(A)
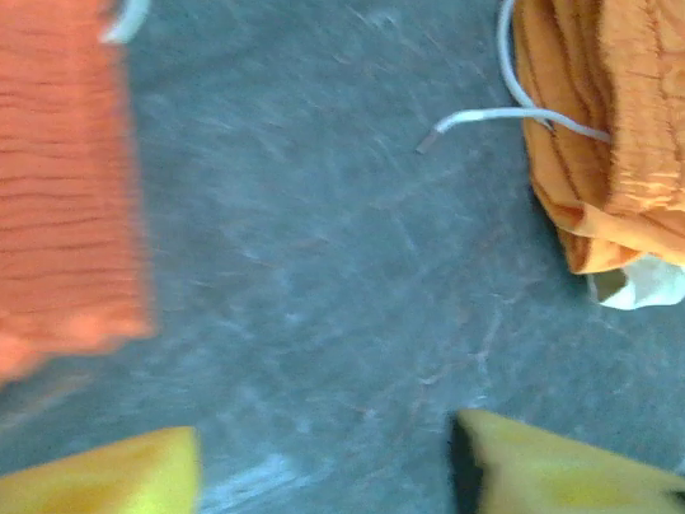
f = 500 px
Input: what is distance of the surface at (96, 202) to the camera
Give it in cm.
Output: 16.1 cm
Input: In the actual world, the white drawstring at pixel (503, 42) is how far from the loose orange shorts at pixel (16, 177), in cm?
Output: 29.0 cm
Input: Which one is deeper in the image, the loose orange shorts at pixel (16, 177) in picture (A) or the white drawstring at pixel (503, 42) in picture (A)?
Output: the white drawstring
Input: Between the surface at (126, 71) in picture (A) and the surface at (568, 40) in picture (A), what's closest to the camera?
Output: the surface at (126, 71) in picture (A)
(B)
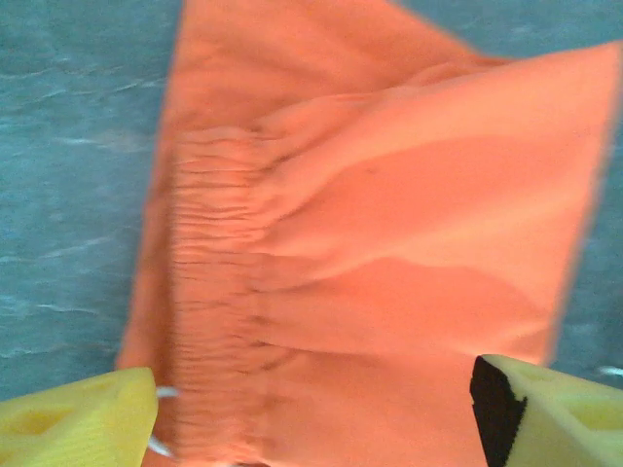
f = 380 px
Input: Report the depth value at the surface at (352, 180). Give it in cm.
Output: 18.3 cm
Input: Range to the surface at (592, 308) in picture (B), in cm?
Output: 31.9 cm
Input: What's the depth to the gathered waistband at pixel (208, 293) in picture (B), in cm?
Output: 16.8 cm
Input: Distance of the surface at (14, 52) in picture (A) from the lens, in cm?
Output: 15.4 cm
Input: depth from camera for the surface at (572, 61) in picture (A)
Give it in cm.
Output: 31.7 cm
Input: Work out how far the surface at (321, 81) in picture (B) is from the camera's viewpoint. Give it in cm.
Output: 22.4 cm
